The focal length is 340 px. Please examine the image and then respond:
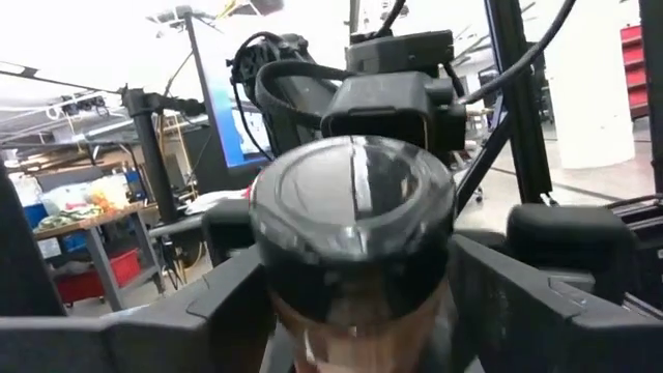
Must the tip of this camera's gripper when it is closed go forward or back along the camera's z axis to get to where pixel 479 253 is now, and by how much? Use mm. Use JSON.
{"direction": "back", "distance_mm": 22}

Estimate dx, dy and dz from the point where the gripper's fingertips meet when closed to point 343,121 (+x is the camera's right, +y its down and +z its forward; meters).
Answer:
(-0.006, -0.048, 0.036)

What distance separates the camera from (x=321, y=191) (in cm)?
8.0

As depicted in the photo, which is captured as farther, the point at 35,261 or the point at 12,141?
the point at 12,141

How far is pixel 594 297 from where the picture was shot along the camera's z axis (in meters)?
0.064

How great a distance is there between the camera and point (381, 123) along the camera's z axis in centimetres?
14.3

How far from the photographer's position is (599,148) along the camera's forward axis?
3407 millimetres

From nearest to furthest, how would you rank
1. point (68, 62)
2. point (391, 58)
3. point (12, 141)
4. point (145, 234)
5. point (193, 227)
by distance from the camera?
point (391, 58) → point (193, 227) → point (145, 234) → point (68, 62) → point (12, 141)

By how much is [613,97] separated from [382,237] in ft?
14.335

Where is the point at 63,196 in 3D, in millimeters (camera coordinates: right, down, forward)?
(-2079, 52, 2547)

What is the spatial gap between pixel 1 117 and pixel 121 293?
3830 mm

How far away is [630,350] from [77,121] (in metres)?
6.200

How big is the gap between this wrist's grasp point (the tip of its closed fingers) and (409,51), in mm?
139

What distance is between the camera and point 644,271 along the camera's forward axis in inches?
19.75

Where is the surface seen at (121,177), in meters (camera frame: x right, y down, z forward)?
(-1.916, -0.107, 2.997)

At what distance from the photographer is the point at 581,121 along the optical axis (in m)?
3.411

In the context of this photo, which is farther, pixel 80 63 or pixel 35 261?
pixel 80 63

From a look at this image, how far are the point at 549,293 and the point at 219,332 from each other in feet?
0.213

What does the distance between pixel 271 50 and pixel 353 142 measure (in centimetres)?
34.1

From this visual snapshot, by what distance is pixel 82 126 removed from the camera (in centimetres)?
487.6

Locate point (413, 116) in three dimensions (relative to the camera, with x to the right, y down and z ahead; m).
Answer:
(0.033, -0.030, 0.138)

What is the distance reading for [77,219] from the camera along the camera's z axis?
244.6cm

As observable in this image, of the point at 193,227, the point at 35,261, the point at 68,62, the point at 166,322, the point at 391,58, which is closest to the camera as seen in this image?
the point at 166,322

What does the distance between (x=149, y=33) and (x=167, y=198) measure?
3.465 meters

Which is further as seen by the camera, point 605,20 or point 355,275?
point 605,20

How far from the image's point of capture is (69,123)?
4.797 metres

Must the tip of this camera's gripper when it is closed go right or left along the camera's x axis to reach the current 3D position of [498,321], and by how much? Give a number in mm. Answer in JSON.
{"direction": "right", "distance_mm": 28}
